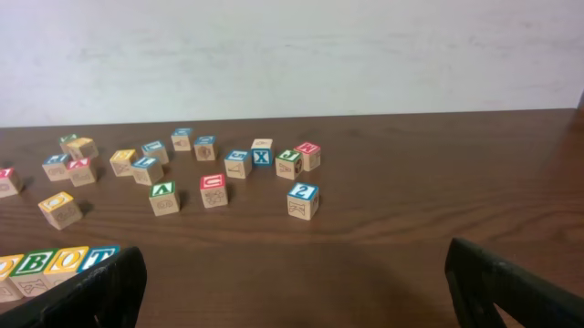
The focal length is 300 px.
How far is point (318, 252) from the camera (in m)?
0.311
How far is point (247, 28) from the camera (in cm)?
53.7
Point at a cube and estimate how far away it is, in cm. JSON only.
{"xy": [303, 195], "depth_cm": 34.4}
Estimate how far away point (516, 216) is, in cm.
34.4
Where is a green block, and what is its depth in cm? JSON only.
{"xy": [35, 261], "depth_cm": 27.8}
